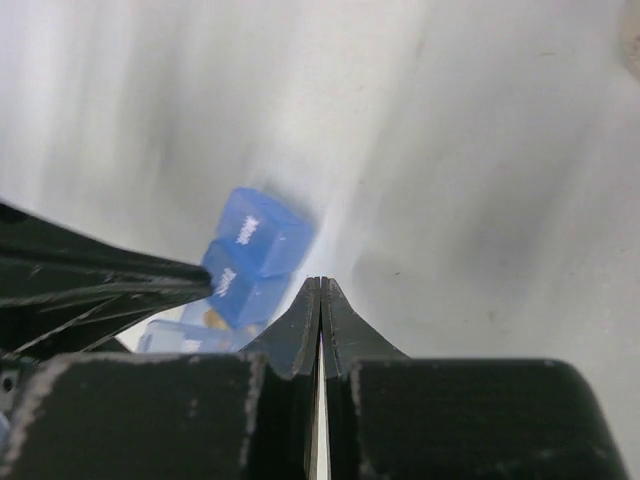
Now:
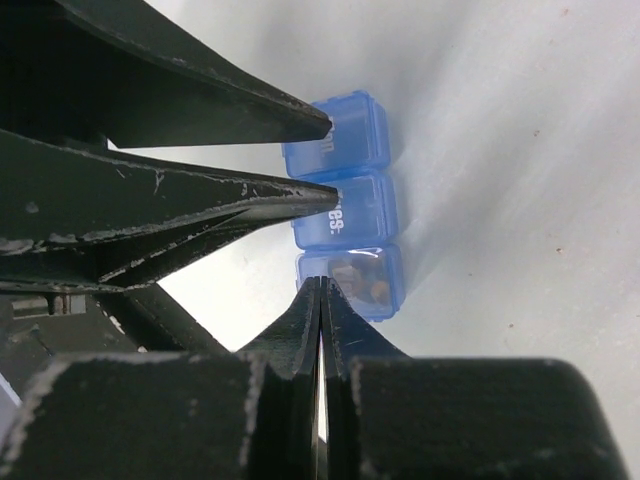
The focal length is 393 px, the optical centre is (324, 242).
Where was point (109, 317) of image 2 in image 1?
hidden
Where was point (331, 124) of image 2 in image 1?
moved
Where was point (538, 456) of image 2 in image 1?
on the gripper
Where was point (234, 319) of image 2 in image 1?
hidden
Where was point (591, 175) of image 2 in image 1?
[412, 207]
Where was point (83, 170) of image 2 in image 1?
out of view
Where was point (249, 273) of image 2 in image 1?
hidden
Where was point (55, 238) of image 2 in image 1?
out of view
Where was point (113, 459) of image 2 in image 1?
on the gripper
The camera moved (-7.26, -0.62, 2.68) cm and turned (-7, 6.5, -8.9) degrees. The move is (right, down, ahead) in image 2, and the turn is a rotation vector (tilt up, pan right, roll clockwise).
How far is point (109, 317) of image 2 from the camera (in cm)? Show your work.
Same point in image 1: hidden, so can't triangulate
Depth ~ 24.3 cm
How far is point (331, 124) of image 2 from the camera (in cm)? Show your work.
Same point in image 1: it moved, so can't triangulate
Depth ~ 14.4 cm
